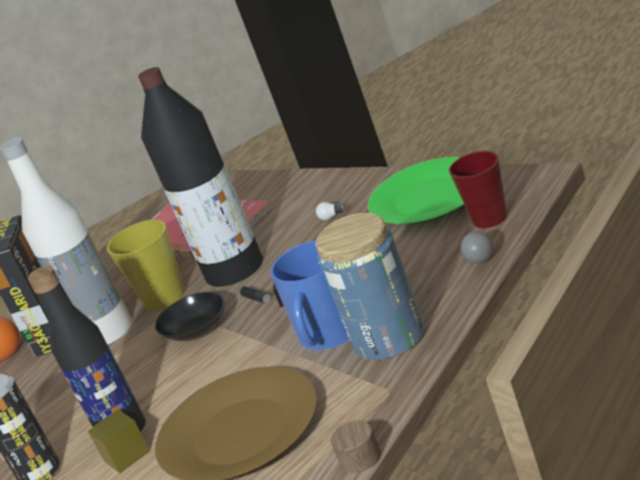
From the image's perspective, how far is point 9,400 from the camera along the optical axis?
137.1 centimetres

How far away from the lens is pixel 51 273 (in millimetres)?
1354

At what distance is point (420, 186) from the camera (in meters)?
1.737

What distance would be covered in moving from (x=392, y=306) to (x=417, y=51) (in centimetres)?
342.9

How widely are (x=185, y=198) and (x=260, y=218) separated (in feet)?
0.738

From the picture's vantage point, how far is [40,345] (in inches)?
66.26

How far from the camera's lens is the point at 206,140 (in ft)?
5.263

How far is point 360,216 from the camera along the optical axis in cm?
139.4

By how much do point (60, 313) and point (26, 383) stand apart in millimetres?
310

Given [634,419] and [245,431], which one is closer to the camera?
[634,419]

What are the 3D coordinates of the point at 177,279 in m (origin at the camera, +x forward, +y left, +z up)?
(1.687, 0.197, -0.055)

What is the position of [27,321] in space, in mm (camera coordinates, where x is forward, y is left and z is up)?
(1664, 398, -111)

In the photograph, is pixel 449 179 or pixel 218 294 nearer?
pixel 218 294

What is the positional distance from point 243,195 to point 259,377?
53.2cm

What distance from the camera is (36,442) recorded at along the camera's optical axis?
1.403 meters

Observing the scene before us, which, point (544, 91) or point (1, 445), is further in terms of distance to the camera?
point (544, 91)

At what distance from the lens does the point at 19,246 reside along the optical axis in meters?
1.648
